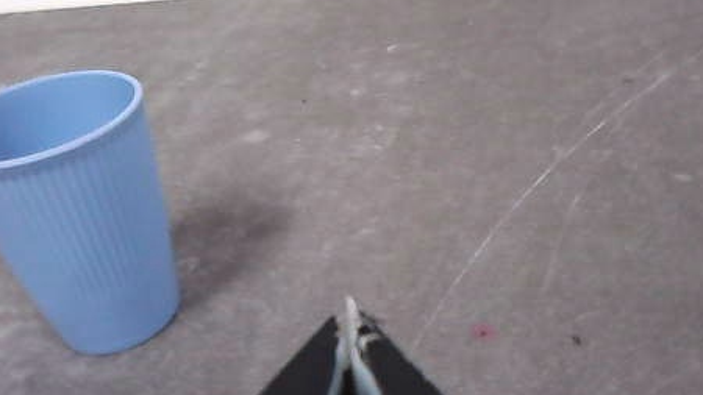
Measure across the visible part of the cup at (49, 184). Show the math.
Actual size ~ 12.3 cm
Endpoints: (28, 81), (84, 352)
Size in pixels = sqrt((84 - 28)**2 + (352 - 81)**2) = 277 px
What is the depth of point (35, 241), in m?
0.269
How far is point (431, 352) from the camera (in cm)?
29.2
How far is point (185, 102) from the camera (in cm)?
54.1
